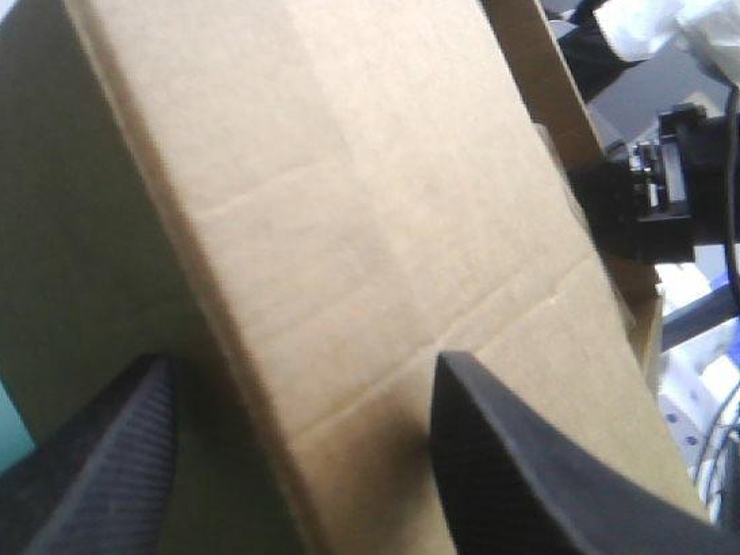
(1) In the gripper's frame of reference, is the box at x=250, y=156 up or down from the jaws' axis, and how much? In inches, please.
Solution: Shift 1.6 in up.
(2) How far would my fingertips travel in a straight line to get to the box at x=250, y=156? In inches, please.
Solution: About 1.8 in from the box at x=250, y=156.
